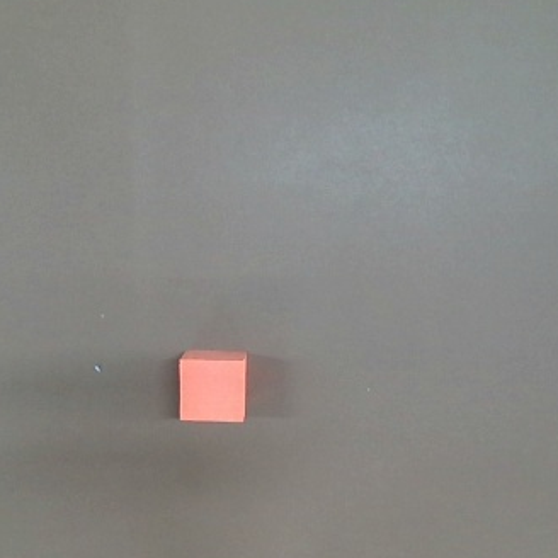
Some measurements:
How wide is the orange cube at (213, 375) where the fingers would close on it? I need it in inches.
2.4 inches.
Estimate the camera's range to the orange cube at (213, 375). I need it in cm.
62.5 centimeters.
